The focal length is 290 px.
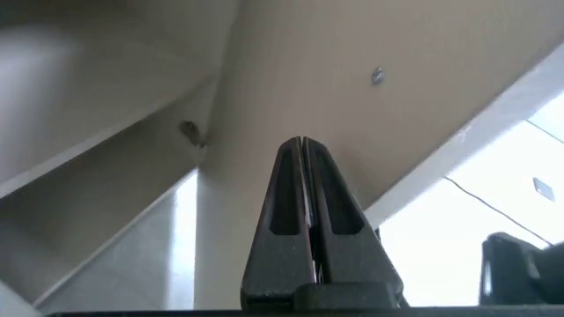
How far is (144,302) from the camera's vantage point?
59.7 centimetres

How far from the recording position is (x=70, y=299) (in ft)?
1.799

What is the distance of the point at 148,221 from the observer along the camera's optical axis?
0.705 m

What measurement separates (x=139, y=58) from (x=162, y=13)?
0.316 ft

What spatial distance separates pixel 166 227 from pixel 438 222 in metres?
0.942

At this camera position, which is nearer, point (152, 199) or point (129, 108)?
point (129, 108)

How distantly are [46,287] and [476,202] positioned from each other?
145.0 cm

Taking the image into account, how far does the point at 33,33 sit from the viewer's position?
1.398 feet

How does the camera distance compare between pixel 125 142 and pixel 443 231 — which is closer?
pixel 125 142

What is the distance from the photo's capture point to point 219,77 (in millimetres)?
513

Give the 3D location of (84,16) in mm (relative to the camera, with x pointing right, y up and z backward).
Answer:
(-341, 252, -491)

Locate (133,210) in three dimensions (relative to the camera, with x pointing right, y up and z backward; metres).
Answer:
(-0.304, -0.099, -0.589)

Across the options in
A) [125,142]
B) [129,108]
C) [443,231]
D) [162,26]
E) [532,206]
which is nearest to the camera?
[129,108]

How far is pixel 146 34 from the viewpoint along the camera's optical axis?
0.511 meters

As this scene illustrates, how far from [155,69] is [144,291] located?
1.513 ft

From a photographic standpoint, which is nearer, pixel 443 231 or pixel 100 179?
pixel 100 179

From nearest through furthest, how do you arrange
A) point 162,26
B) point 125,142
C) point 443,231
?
point 162,26, point 125,142, point 443,231

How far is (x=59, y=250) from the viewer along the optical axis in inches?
19.65

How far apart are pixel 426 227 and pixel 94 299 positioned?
99.8 centimetres

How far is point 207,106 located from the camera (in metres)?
0.565

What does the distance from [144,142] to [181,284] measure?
34.5 cm

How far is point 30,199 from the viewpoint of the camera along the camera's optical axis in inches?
20.71

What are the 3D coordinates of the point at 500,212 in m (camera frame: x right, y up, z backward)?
(0.973, -0.226, -1.255)
